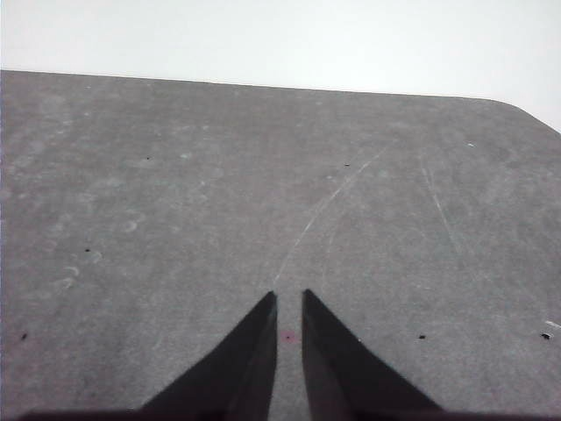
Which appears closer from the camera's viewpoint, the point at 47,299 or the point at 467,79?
the point at 47,299

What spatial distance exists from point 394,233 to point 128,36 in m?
0.527

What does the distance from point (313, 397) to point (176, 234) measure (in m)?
0.251

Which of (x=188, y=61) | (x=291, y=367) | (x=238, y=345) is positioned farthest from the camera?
(x=188, y=61)

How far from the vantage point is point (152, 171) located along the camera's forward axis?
0.411m

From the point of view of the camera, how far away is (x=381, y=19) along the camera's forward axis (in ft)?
2.082

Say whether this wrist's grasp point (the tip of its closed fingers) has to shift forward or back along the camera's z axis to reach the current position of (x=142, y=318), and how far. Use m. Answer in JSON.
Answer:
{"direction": "forward", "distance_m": 0.134}

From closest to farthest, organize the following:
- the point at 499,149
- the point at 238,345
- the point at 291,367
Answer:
the point at 238,345 → the point at 291,367 → the point at 499,149

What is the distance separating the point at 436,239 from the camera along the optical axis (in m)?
0.360

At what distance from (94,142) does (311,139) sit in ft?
0.856

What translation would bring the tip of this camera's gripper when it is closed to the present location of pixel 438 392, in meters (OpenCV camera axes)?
(0.088, 0.078, 0.110)

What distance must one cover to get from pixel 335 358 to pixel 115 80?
671mm

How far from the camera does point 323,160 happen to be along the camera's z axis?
46.9 cm

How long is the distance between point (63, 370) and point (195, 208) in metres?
0.174

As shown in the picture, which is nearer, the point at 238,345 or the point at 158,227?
the point at 238,345

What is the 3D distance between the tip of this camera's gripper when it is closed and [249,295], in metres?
0.164

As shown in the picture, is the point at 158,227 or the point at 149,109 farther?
the point at 149,109

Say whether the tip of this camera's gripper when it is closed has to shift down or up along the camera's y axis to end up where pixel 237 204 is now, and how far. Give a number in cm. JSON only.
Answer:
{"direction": "up", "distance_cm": 3.4}

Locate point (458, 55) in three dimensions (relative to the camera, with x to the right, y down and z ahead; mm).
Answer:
(289, -260, 673)

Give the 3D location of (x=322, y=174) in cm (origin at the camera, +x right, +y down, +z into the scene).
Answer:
(3.9, -3.9, 44.1)

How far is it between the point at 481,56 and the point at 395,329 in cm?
59.0

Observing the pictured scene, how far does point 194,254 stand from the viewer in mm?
312

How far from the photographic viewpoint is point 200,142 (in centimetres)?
48.0

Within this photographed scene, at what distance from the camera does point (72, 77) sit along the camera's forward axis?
0.633 metres

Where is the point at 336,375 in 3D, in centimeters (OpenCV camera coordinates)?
(0.9, 3.2, 7.6)

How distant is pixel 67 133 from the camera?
0.465 meters

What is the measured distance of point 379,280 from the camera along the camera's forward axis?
1.008ft
